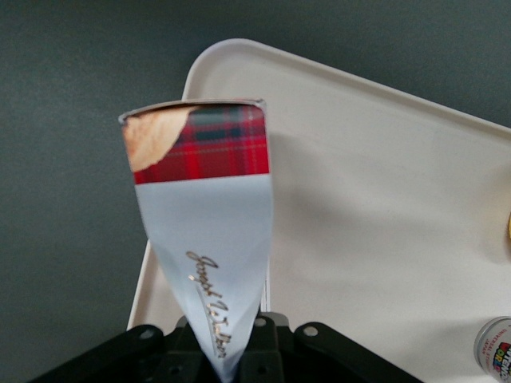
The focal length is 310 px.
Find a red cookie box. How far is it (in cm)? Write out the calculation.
Pixel: (203, 240)
Opposite edges: (188, 102), (245, 346)
Span in pixels = √((245 − 188)² + (346 − 102)²) = 251 px
Real span ≈ 7.6 cm
Depth = focal length × real span / span in pixels = 310 × 7.6 / 251 = 9.4 cm
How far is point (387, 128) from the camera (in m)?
0.222
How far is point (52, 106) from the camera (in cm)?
19.5
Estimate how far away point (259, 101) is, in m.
0.205
